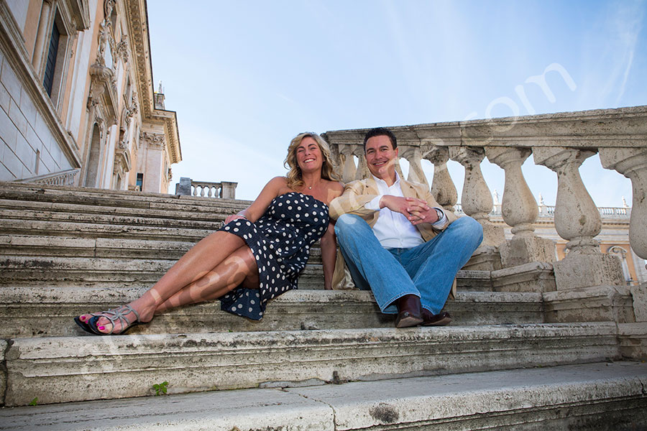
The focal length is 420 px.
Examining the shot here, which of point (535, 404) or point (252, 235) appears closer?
point (535, 404)

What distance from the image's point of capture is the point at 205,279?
1916mm

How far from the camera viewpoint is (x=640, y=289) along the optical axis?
2217 millimetres

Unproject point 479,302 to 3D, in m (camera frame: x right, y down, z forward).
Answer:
(0.89, 0.50, 2.42)

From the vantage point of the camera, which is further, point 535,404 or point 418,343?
point 418,343

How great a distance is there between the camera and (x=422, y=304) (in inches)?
81.5

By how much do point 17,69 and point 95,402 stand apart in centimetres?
652

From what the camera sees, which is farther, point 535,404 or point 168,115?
point 168,115

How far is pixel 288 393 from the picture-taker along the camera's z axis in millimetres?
1445

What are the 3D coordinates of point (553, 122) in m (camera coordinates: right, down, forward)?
(1.42, -0.58, 2.62)

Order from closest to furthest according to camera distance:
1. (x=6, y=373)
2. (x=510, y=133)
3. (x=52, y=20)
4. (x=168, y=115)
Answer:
(x=6, y=373) → (x=510, y=133) → (x=52, y=20) → (x=168, y=115)

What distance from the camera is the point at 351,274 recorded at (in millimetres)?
2424

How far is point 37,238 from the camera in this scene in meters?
2.54

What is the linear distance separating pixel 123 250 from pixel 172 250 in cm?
30

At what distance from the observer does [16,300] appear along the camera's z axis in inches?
65.8

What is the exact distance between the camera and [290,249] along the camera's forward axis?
2.32 meters

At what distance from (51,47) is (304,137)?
8347mm

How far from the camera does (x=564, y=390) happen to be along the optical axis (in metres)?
1.45

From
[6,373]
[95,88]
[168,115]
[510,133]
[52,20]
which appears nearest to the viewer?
[6,373]

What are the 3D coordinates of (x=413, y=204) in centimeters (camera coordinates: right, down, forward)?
(50, -6, 234)

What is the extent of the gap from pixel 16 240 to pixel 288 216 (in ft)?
5.30

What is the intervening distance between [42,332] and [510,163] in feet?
9.50

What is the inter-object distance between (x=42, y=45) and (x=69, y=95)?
2491mm
